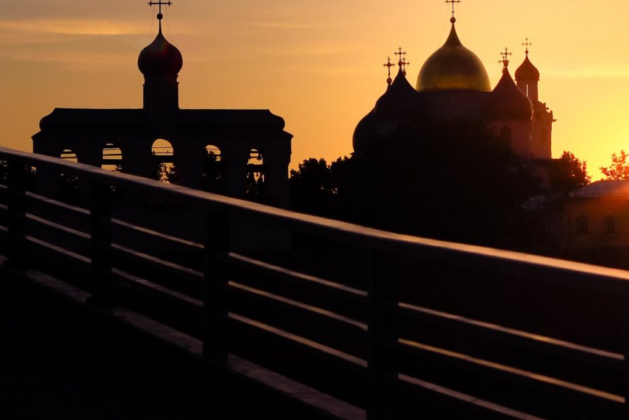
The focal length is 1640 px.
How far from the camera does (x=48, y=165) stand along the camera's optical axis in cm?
1244

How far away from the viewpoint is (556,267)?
576 centimetres

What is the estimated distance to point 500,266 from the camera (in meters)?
6.16

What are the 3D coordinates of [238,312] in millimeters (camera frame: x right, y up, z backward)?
(-2414, -3274, -53371)

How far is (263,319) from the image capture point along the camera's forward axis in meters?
53.6

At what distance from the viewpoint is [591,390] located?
5.70 metres

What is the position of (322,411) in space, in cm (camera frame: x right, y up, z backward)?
(4, -93, -769)

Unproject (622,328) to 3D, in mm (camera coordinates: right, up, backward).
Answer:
(1015, -392, -5402)

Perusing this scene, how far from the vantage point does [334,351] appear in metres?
8.05

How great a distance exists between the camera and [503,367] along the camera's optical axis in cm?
636

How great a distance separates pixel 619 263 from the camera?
64.8 metres

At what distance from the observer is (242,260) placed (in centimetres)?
900
